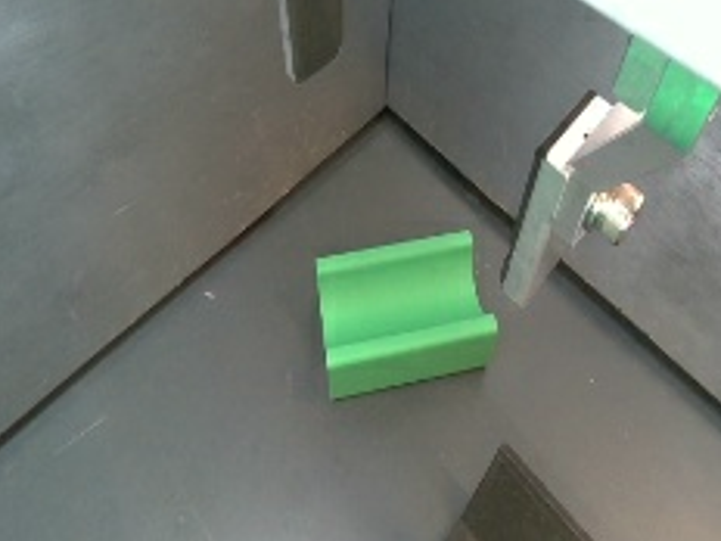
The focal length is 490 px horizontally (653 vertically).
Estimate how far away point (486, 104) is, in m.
0.364
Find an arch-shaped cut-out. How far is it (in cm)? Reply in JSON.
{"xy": [399, 312], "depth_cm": 30.5}
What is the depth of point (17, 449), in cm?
28.2
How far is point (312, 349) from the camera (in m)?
0.315
